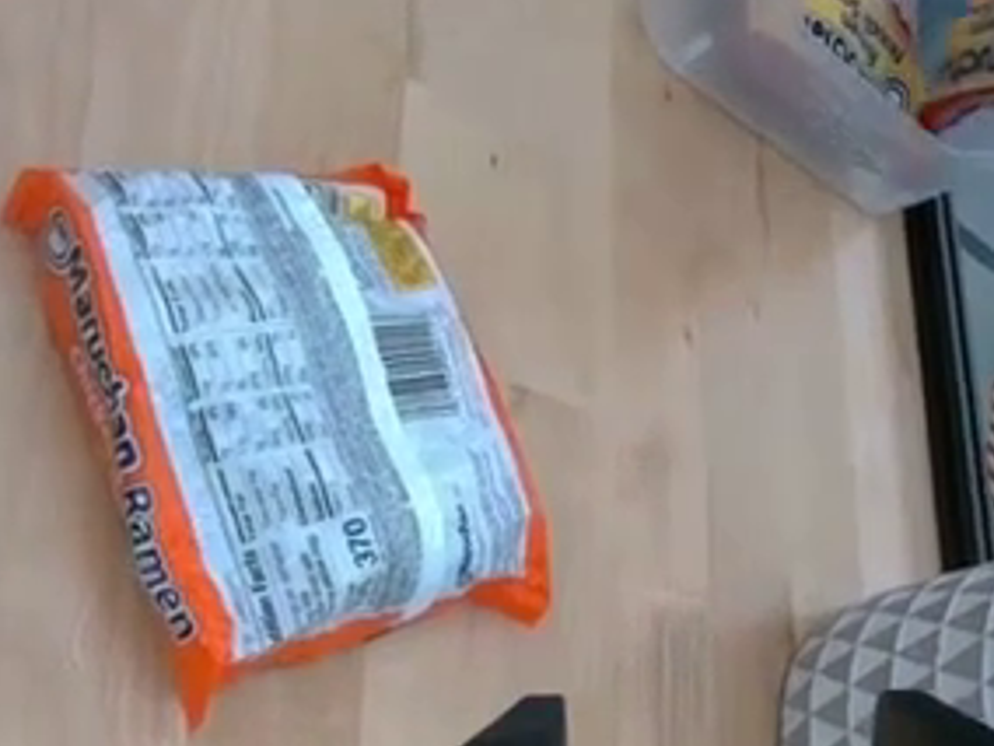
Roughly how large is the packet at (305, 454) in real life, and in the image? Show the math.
Physical size ≈ 12.2 cm
Endpoints: (204, 176), (372, 637)
Size in the image = √((372 - 204)² + (637 - 176)²) = 491 px
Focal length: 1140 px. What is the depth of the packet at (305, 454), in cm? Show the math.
Depth = focal length · physical size / size in the image = 1140 · 12.2 / 491 = 28.3 cm
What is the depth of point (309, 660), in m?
0.29
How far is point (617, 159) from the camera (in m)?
0.44
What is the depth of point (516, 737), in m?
0.09
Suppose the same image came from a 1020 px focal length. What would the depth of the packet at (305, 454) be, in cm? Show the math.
Depth = focal length · physical size / size in the image = 1020 · 12.2 / 491 = 25.3 cm
